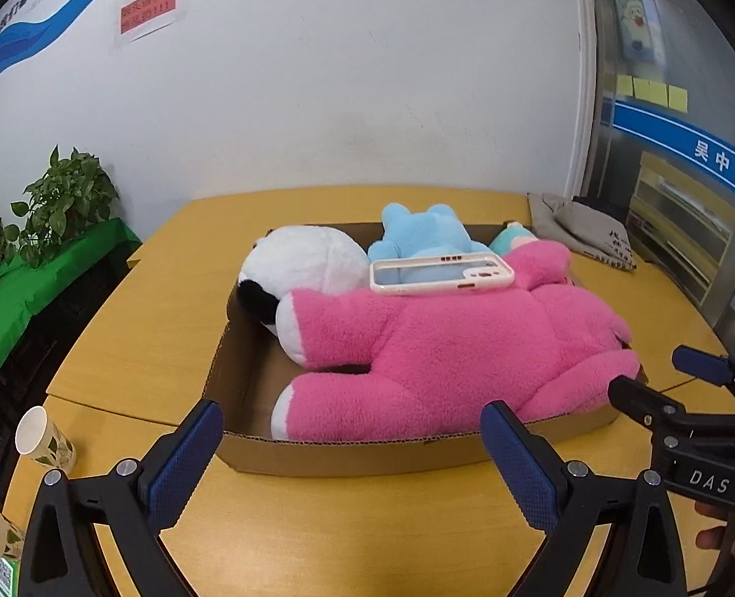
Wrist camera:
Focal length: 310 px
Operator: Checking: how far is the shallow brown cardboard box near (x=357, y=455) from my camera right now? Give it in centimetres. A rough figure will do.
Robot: Approximately 21 cm
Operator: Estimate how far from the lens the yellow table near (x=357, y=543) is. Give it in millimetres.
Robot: Approximately 204 mm
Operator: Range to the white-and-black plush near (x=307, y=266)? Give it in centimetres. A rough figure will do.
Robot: Approximately 30 cm
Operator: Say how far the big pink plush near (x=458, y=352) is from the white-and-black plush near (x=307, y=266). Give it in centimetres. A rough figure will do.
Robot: Approximately 17 cm
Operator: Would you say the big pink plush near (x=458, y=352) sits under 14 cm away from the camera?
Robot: No
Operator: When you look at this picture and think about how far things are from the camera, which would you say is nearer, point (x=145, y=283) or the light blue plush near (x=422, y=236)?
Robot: The light blue plush near (x=422, y=236)
